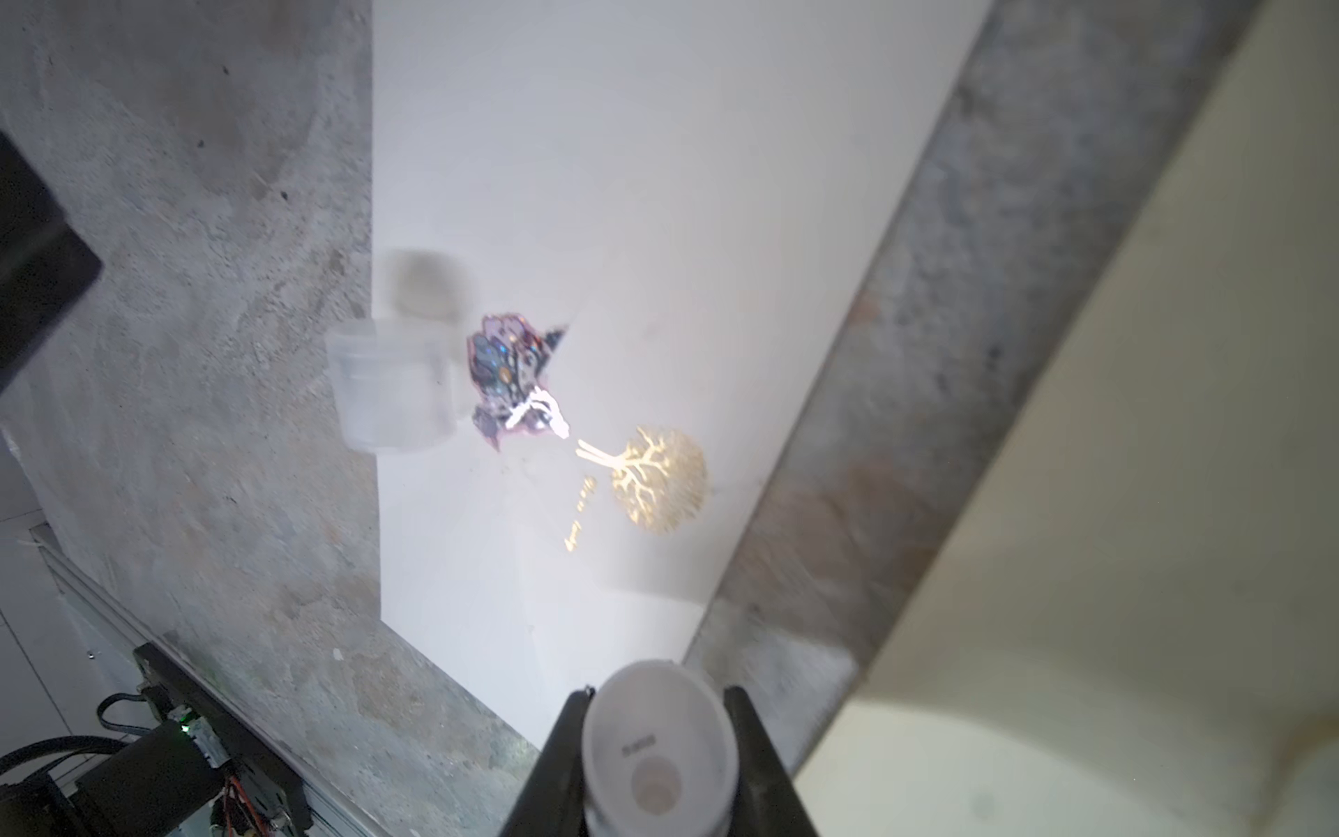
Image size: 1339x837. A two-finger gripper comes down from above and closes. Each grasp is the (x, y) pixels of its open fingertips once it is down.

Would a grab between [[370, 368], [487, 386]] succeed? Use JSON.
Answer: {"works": true}

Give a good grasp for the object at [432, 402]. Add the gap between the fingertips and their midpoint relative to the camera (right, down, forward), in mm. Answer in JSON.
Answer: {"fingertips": [[402, 232], [444, 495]], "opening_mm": 65, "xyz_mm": [-58, -18, 122]}

